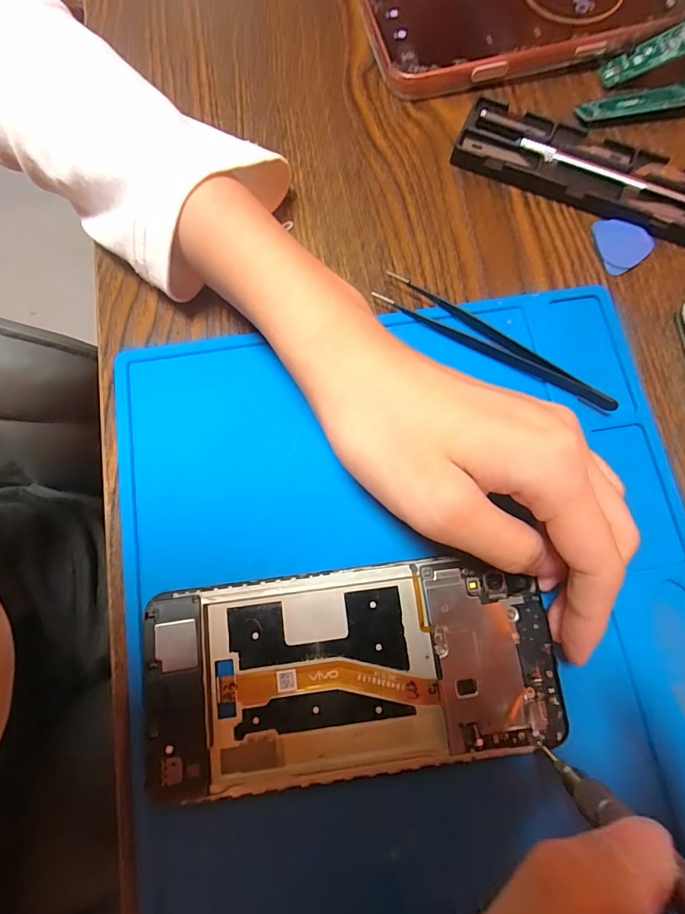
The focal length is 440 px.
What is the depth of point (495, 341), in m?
0.190
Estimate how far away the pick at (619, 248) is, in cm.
21.3
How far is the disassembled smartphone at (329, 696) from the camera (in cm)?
16.2
